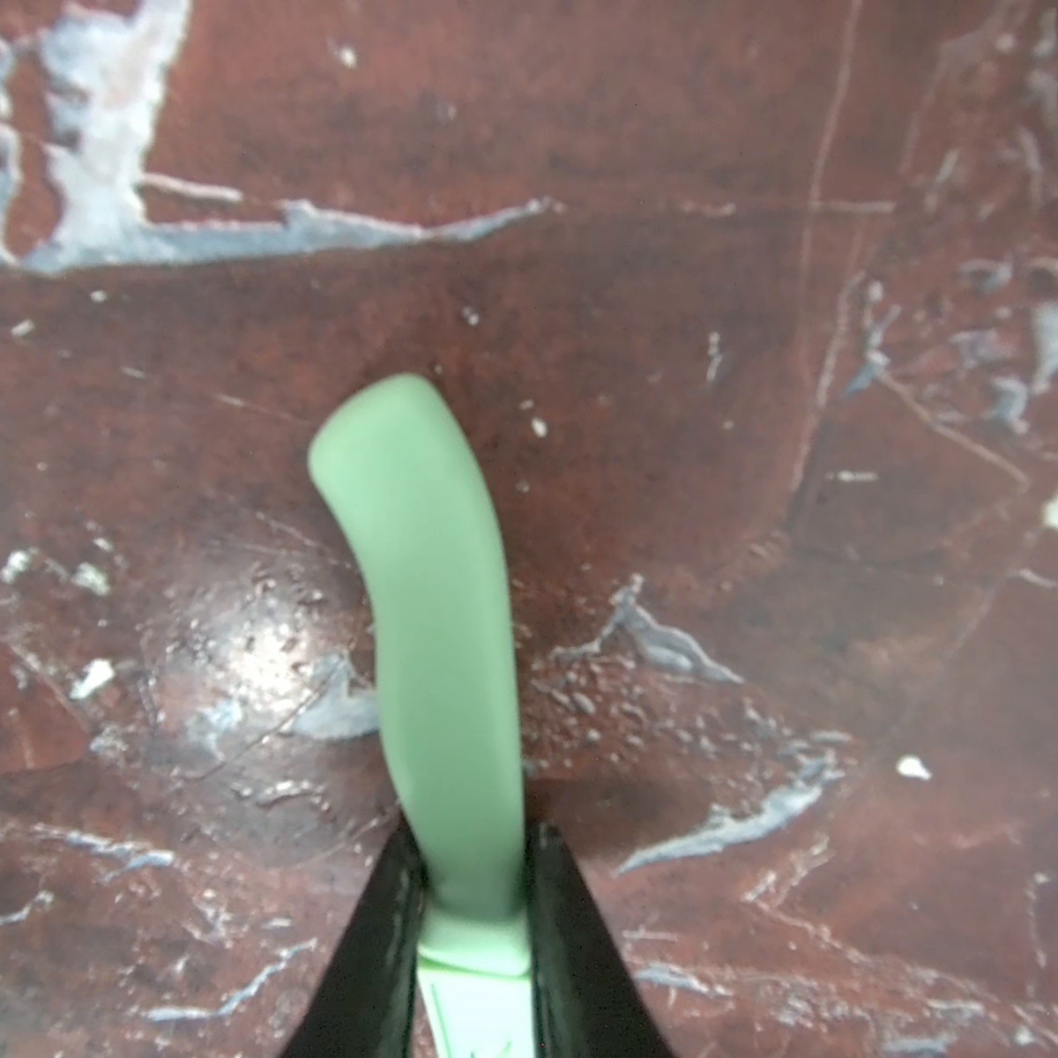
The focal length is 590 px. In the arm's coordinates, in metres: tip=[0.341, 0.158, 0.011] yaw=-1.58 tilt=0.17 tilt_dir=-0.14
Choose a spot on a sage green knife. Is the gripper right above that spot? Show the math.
Sage green knife: pixel (435, 595)
Going straight down, the gripper lands at: (474, 858)
Gap right in the image ≈ -0.005 m
Gap up in the image ≈ 0.045 m
Image right, in the arm's axes = (cos(yaw), sin(yaw)) = (cos(-1.58), sin(-1.58)) = (-0.009, -1.000)
Image up, in the arm's axes = (-sin(yaw), cos(yaw)) = (1.000, -0.009)
Move = gap right * image right + gap up * image up = -0.005 * (-0.009, -1.000) + 0.045 * (1.000, -0.009) = (0.045, 0.005) m
New position = tip + move = (0.341, 0.158) + (0.045, 0.005) = (0.386, 0.163) m
Length of the move = sqrt(0.045^2 + 0.005^2) = 0.045 m
Lined up (within 0.02 m)? 0.045 >= 0.02, so no
